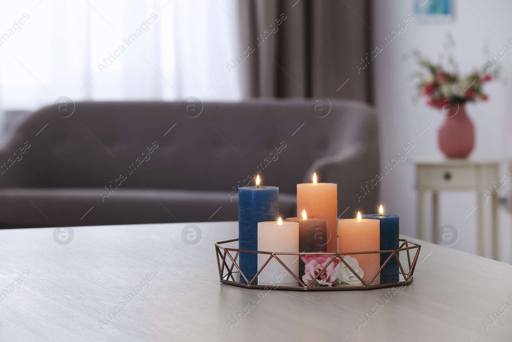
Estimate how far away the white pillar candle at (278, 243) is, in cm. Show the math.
Opposite edges: (278, 221), (277, 285)
Actual span ~ 10.4 cm
Span in the image = sqrt((278 - 277)**2 + (285 - 221)**2) = 64 px
Focal length ~ 1550 px
Depth = focal length * actual span / span in the image = 1550 * 10.4 / 64 = 251.9 cm
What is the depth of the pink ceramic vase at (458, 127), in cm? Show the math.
Opposite edges: (456, 104), (456, 158)
Actual span ~ 20.1 cm
Span in the image = 158 - 104 = 54 px
Depth = focal length * actual span / span in the image = 1550 * 20.1 / 54 = 576.9 cm
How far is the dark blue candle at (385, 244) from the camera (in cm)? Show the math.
Opposite edges: (381, 214), (381, 284)
Actual span ~ 11.6 cm
Span in the image = 284 - 214 = 70 px
Depth = focal length * actual span / span in the image = 1550 * 11.6 / 70 = 256.9 cm
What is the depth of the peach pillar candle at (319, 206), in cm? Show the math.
Opposite edges: (327, 183), (327, 252)
Actual span ~ 11.6 cm
Span in the image = 252 - 183 = 69 px
Depth = focal length * actual span / span in the image = 1550 * 11.6 / 69 = 260.6 cm
